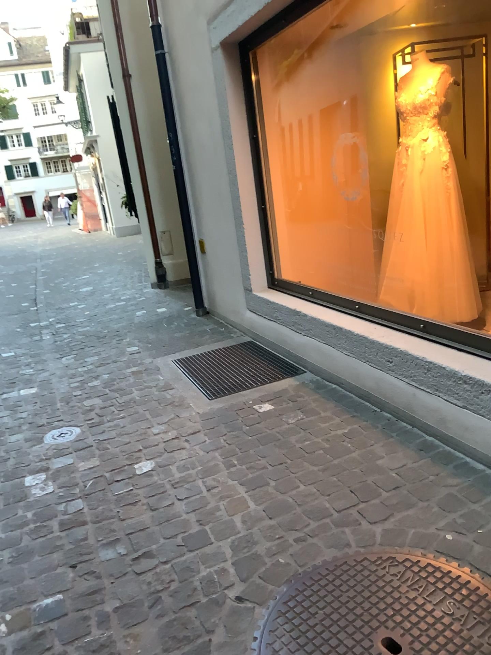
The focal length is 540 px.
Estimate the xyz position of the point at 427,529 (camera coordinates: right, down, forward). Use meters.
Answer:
(0.60, 0.68, 1.78)

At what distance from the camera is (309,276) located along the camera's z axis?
4.09 metres

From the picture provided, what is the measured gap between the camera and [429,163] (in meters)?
3.43

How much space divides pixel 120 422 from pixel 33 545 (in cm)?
105

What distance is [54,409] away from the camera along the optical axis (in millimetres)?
3322

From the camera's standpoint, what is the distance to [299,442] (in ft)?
8.23

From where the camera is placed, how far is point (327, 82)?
3.80m

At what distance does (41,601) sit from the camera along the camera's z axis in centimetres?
172

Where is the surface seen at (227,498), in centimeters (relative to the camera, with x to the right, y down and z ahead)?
(-7, 70, 214)

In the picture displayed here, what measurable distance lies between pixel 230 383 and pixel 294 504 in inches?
55.0

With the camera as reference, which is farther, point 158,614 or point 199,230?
point 199,230

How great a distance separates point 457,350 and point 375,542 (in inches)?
35.1

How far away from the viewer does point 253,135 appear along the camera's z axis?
3.78 meters

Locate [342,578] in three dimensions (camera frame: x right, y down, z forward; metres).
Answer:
(0.30, 0.78, 1.64)

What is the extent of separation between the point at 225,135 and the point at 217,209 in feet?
2.03

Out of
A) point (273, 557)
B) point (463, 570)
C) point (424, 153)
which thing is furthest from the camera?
point (424, 153)

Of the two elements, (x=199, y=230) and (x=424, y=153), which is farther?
(x=199, y=230)

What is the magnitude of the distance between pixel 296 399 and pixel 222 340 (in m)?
1.41

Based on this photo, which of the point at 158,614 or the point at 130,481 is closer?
the point at 158,614

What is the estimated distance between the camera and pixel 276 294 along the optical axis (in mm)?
3643

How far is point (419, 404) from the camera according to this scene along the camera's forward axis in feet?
7.87

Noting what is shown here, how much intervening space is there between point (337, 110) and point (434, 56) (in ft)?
2.44

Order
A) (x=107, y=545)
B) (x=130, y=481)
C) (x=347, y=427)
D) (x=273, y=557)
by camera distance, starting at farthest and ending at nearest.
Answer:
1. (x=347, y=427)
2. (x=130, y=481)
3. (x=107, y=545)
4. (x=273, y=557)
